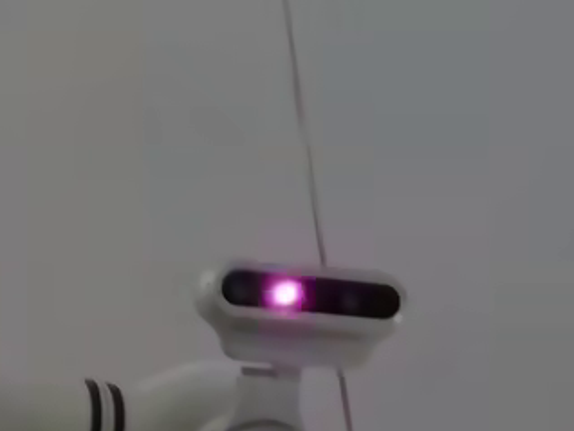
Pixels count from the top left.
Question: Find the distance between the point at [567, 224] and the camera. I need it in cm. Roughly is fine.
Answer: approx. 85 centimeters

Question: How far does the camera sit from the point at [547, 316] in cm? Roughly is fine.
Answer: approx. 85 centimeters

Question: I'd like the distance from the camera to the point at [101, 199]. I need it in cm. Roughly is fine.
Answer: approx. 83 centimeters

